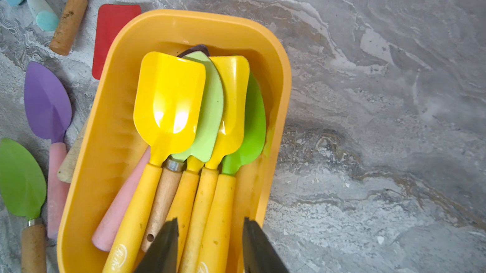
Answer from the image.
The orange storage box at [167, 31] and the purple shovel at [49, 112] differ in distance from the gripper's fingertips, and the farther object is the purple shovel.
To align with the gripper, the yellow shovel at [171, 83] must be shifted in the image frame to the right.
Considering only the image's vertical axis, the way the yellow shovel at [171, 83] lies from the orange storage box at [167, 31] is down.
